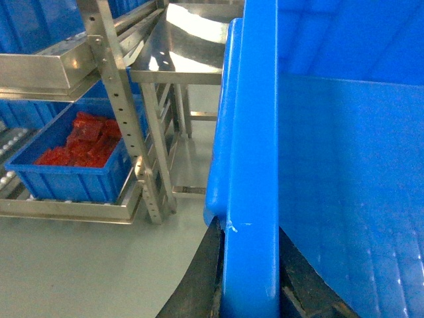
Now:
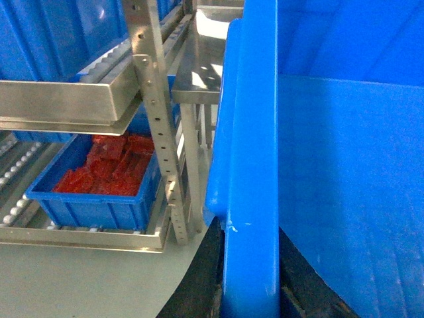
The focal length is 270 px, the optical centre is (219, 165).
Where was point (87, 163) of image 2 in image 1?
[67, 144]
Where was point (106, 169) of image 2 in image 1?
[83, 149]
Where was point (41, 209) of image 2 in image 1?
[21, 183]
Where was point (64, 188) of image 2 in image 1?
[42, 164]
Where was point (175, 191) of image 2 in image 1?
[142, 167]
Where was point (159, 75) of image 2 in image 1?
[112, 54]
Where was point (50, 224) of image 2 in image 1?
[30, 197]
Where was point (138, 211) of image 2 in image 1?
[106, 182]
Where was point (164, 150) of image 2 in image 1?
[126, 124]
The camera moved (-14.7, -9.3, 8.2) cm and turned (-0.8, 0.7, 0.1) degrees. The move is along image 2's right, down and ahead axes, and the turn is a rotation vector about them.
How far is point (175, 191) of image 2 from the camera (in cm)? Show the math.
Match in image 1: (142, 167)
Lens distortion: small
Corrected for the turn = (142, 167) rotated by (0.8, -0.7, -0.1) degrees = (138, 163)
Parallax in x = 138 - 175 = -37 px
Pixels from centre = 138 - 219 = -81 px
Depth = (focal length × move right - pixels from centre × move ahead) / parallax = (270 × (-14.7) - (-81) × 8.2) / (-37) = (-3969 - (-664.2)) / (-37) = -3304.8 / (-37) = 89.3 cm
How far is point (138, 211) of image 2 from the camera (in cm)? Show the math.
Match in image 1: (106, 182)
Lens distortion: small
Corrected for the turn = (106, 182) rotated by (0.8, -0.7, -0.1) degrees = (102, 178)
Parallax in x = 102 - 138 = -36 px
Pixels from centre = 102 - 219 = -117 px
Depth = (focal length × move right - pixels from centre × move ahead) / parallax = (270 × (-14.7) - (-117) × 8.2) / (-36) = (-3969 - (-959.4)) / (-36) = -3009.6 / (-36) = 83.6 cm
